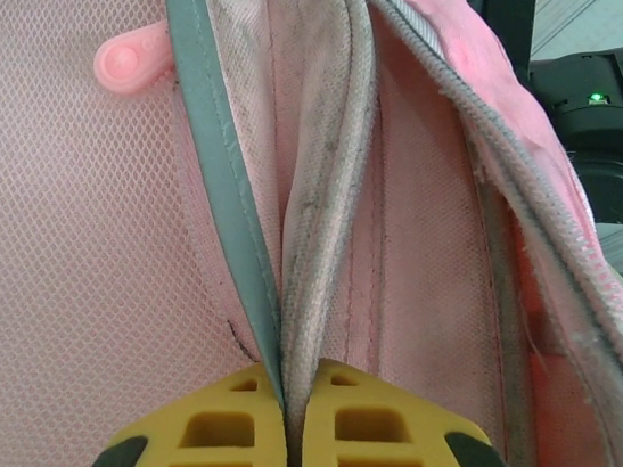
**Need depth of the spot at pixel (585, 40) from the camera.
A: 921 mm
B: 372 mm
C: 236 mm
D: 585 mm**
D

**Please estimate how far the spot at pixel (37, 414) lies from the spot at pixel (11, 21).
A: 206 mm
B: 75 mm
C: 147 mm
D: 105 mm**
D

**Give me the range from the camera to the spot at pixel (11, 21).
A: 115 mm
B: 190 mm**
A

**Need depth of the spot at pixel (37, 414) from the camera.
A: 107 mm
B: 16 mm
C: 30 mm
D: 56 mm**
A

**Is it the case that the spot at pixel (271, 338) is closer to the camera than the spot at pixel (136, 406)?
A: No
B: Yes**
B

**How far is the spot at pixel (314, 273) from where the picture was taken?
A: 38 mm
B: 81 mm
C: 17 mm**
B

